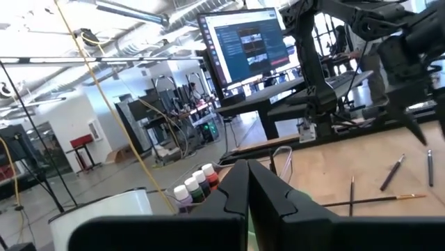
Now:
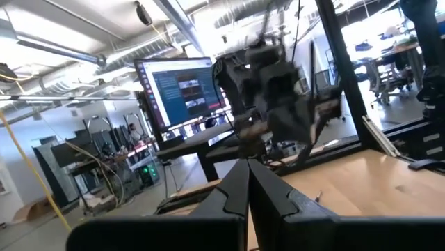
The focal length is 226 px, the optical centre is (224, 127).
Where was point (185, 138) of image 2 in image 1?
[246, 96]
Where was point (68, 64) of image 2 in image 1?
[137, 26]
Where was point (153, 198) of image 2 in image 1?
[213, 152]
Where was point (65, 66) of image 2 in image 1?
[134, 28]
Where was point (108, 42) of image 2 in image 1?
[170, 0]
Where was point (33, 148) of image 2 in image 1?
[115, 104]
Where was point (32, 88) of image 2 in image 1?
[110, 50]
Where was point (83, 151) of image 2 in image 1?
[152, 108]
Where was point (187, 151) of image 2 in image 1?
[248, 109]
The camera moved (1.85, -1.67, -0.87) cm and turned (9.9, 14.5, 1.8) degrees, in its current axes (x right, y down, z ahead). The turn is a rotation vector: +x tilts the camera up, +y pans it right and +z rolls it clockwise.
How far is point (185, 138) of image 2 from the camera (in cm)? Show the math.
Match in image 1: (246, 96)
Lens distortion: small
Corrected for the turn = (246, 96) rotated by (-9.9, -14.5, -1.8) degrees = (188, 136)
Parallax in x = 188 − 185 = 3 px, too small to triangulate
Estimated depth ≈ 145.5 cm
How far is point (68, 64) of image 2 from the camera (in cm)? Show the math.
Match in image 1: (137, 26)
Lens distortion: small
Corrected for the turn = (137, 26) rotated by (-9.9, -14.5, -1.8) degrees = (68, 63)
Parallax in y = 63 − 64 = -1 px, too small to triangulate
Estimated depth ≈ 450.8 cm
